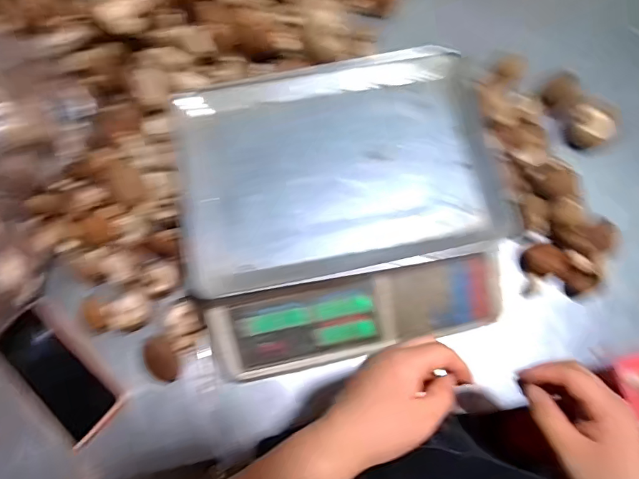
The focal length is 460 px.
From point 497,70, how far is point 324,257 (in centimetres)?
36.5

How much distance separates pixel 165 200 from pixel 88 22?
230 millimetres

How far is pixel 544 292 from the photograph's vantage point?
582mm

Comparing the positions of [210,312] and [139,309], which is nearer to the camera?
[210,312]

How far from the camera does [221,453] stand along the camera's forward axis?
1.779 ft

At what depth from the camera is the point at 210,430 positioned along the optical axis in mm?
548

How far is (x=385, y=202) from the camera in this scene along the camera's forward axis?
50.5 centimetres

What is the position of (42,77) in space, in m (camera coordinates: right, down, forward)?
(-0.341, -0.200, 0.584)

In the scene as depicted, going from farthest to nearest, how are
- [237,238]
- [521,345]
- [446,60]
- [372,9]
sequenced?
1. [372,9]
2. [521,345]
3. [446,60]
4. [237,238]

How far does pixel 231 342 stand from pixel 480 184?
319mm

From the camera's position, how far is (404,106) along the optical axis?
522 millimetres

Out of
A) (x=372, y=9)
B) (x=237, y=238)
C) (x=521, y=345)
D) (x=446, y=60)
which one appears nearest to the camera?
(x=237, y=238)

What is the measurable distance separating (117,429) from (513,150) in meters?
0.578

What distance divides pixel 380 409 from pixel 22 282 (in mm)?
433

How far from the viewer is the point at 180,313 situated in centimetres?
54.8

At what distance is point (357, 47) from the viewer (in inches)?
25.06

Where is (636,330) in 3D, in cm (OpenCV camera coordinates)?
(39.5, 11.4, 56.1)

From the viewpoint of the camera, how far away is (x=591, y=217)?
22.20 inches

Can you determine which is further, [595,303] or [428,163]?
[595,303]

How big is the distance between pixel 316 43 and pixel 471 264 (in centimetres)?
35.7

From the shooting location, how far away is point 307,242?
49.1 centimetres

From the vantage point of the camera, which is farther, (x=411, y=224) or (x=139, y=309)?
(x=139, y=309)

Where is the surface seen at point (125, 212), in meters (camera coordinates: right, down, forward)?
(-0.237, -0.033, 0.578)
